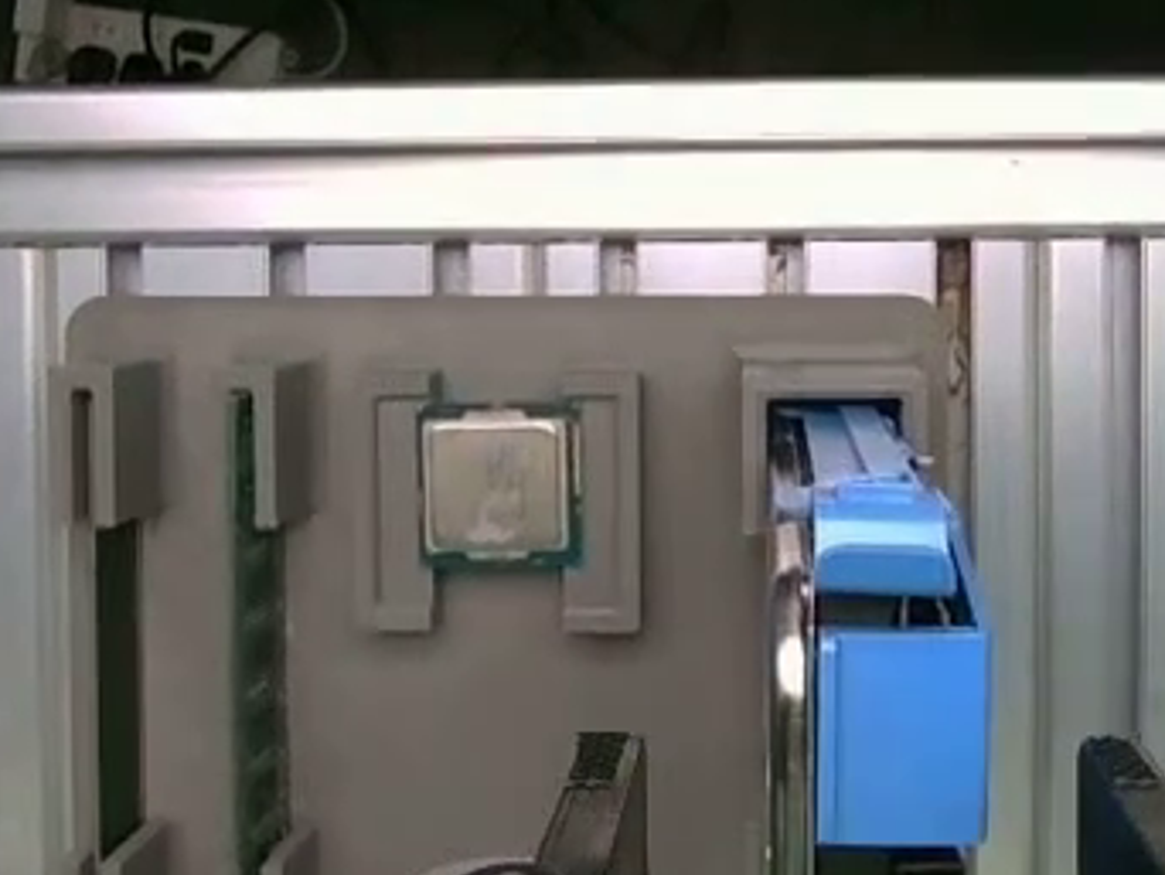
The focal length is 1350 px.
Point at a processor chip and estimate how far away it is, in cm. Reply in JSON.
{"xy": [499, 498], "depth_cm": 30.0}
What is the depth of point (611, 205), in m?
0.32
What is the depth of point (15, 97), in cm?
32.2
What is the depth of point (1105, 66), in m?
1.13
